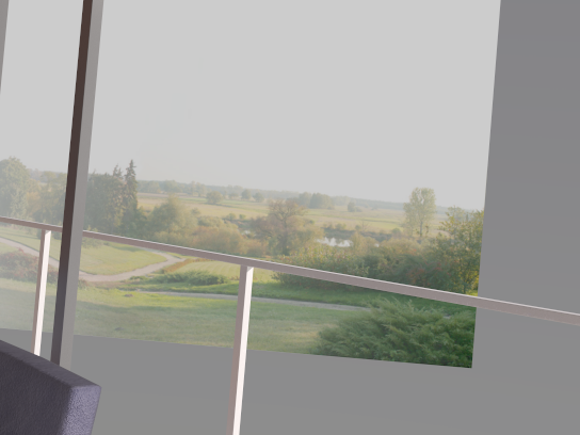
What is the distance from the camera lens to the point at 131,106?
21.6m

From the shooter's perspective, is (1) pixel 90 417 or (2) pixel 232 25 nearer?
(1) pixel 90 417

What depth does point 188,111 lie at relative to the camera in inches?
855

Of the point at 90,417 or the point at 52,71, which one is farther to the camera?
the point at 52,71

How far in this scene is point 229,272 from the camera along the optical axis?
2190cm

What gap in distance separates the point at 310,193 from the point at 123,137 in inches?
179

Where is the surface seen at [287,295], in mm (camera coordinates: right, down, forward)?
(-70, 1800, 22035)

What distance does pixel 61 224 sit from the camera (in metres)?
21.6

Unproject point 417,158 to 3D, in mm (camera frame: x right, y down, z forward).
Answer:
(2947, -1384, 22168)

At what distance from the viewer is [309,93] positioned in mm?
21931

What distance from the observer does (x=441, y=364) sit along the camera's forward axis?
22357 millimetres

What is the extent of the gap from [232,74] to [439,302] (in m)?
7.12

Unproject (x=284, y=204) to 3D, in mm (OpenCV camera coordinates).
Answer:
(-140, -314, 21966)

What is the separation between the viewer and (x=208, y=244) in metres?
21.8

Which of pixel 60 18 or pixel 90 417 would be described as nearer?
pixel 90 417

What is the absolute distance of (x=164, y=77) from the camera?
21.6 metres

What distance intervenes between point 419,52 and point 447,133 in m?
1.99

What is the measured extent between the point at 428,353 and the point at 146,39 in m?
9.74

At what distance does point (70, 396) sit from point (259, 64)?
67.3 feet

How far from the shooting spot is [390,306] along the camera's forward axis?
22225mm

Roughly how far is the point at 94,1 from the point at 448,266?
2028 cm
